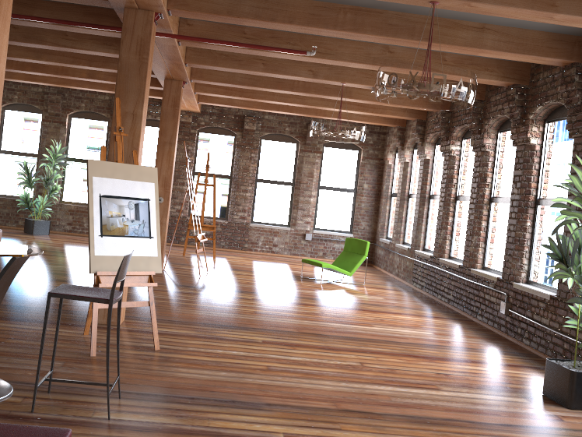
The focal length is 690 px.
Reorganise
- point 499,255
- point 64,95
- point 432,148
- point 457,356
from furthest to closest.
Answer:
point 64,95 > point 432,148 > point 499,255 > point 457,356

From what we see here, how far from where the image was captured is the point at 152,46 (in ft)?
22.3

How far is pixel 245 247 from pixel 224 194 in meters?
1.33

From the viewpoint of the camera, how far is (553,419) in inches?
206

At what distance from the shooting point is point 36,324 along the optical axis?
6.40 m

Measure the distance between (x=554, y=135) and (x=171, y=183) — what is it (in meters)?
5.82

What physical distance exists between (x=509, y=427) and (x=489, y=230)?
528 cm

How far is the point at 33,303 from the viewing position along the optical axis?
7.36 m

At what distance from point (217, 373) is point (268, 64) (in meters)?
5.42

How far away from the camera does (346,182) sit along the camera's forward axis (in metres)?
16.4

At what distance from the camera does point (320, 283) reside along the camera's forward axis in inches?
464

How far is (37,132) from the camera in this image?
1567cm

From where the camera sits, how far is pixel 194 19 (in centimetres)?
810

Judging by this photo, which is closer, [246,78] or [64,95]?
[246,78]

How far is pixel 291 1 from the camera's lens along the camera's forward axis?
6.75 metres

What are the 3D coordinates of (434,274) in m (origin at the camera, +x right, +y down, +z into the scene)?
(2.40, 0.93, 11.60)

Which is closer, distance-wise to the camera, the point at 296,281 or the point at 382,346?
the point at 382,346

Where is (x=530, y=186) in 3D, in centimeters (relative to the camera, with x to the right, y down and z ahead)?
(293, -39, 847)

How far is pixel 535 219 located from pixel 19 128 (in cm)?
1186

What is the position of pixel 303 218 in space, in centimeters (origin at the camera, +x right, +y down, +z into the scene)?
(30, 0, 1617)

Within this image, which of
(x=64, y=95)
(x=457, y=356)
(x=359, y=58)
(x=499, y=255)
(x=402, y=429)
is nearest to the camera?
(x=402, y=429)

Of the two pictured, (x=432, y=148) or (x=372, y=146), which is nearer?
(x=432, y=148)

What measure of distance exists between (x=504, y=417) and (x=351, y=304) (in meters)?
4.78
